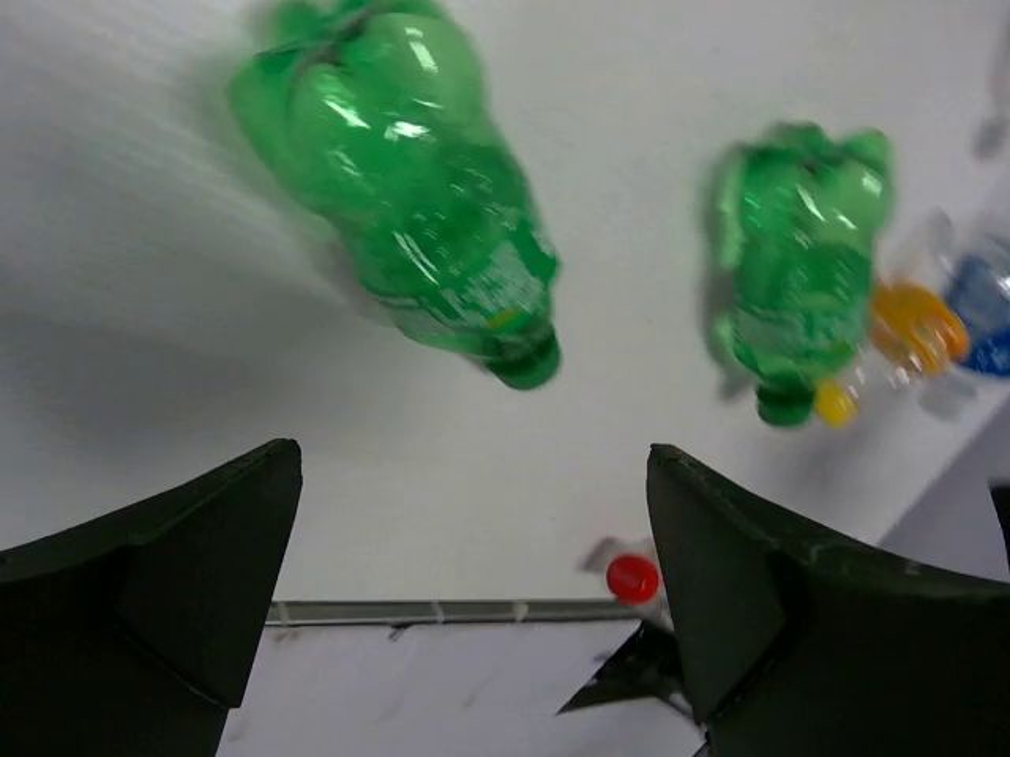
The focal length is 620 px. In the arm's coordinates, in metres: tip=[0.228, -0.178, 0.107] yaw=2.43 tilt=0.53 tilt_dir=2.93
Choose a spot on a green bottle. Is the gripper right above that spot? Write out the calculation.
Green bottle: at (363, 111)
Going straight down, the gripper lands at: (348, 277)
Offset right in the image ≈ -0.002 m
Offset up in the image ≈ 0.068 m
Image right, in the arm's axes = (cos(yaw), sin(yaw)) = (cos(2.43), sin(2.43)) = (-0.757, 0.653)
Image up, in the arm's axes = (-sin(yaw), cos(yaw)) = (-0.653, -0.757)
Move = offset right · image right + offset up · image up = -0.002 · (-0.757, 0.653) + 0.068 · (-0.653, -0.757) = (-0.043, -0.053) m
Target = tip + move = (0.228, -0.178) + (-0.043, -0.053) = (0.185, -0.231) m
Length of the move = √((-0.043)² + (-0.053)²) = 0.068 m
Lined up (within 0.02 m)? 0.068 ≥ 0.02, so no
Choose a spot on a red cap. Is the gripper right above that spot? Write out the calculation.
Red cap: at (633, 576)
Going straight down, the gripper lands at: (348, 277)
Offset right in the image ≈ 0.136 m
Offset up in the image ≈ -0.218 m
Image right, in the arm's axes = (cos(yaw), sin(yaw)) = (cos(2.43), sin(2.43)) = (-0.757, 0.653)
Image up, in the arm's axes = (-sin(yaw), cos(yaw)) = (-0.653, -0.757)
Move = offset right · image right + offset up · image up = 0.136 · (-0.757, 0.653) + (-0.218) · (-0.653, -0.757) = (0.039, 0.254) m
Target = tip + move = (0.228, -0.178) + (0.039, 0.254) = (0.267, 0.076) m
Length of the move = √(0.039² + 0.254²) = 0.257 m
Lined up (within 0.02 m)? 0.257 ≥ 0.02, so no
